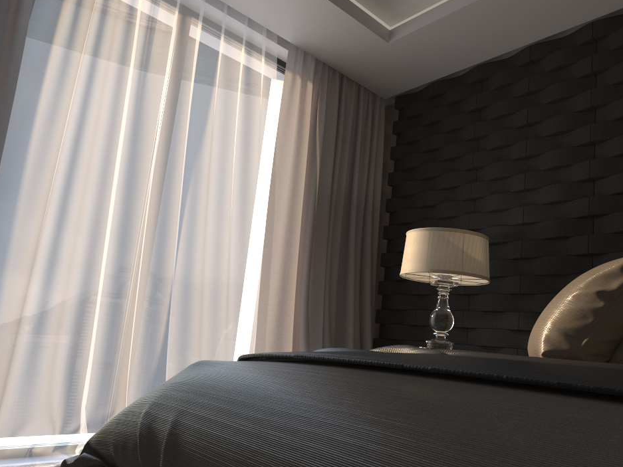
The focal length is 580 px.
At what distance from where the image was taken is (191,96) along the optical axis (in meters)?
3.27

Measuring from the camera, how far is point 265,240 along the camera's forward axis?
3.60m

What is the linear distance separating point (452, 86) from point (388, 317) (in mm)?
1639

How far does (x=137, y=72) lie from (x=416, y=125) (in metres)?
1.92

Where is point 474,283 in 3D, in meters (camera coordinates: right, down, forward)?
(0.88, 0.27, 3.08)

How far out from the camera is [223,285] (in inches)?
133

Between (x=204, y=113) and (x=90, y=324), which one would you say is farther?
(x=204, y=113)

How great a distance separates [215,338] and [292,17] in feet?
6.29

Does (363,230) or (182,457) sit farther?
(363,230)

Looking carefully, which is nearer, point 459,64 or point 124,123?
point 124,123

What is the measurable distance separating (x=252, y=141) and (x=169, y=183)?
0.62m

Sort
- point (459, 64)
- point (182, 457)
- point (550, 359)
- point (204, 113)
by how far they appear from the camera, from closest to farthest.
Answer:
1. point (182, 457)
2. point (550, 359)
3. point (204, 113)
4. point (459, 64)

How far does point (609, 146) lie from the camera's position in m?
2.85

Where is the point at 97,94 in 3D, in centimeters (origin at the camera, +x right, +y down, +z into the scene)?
(-101, -66, 293)

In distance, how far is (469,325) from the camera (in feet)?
11.0

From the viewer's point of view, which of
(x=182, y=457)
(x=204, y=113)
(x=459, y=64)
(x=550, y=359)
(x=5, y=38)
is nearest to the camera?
(x=182, y=457)

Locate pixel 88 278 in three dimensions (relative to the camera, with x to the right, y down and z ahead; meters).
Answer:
(-1.02, 0.21, 2.85)

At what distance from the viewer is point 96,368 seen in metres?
2.93

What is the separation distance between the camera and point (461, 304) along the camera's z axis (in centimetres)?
348

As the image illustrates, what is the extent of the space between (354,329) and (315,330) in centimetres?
35

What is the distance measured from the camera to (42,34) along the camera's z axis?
2.78 meters

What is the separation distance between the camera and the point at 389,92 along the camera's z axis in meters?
4.30

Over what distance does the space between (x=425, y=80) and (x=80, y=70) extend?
2.21 meters
